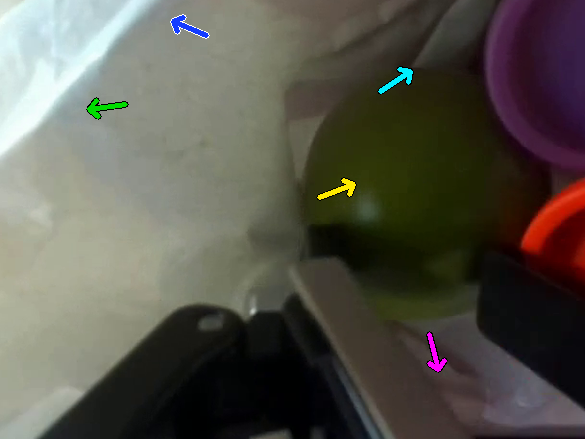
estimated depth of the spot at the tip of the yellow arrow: 15.5cm
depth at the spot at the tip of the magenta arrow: 23.5cm
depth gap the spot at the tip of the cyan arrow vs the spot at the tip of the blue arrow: 4.2cm
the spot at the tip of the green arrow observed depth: 12.1cm
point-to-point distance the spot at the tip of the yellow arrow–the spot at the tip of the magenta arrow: 10.4cm
